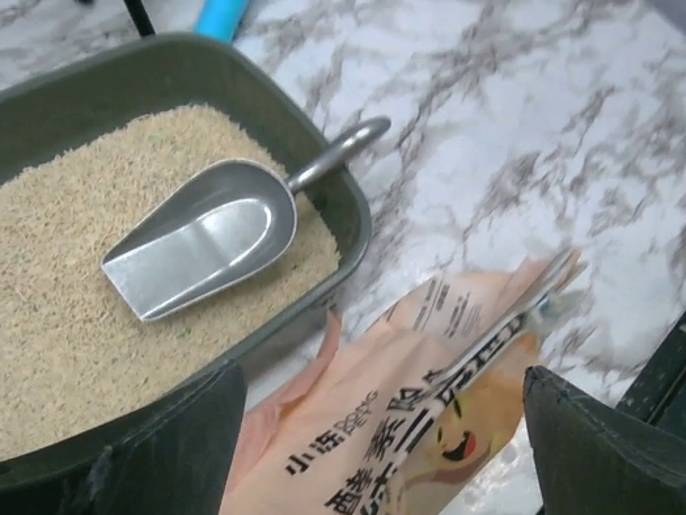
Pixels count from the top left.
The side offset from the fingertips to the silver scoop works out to 13.0 centimeters to the left.
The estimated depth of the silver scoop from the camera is 38.9 centimeters.
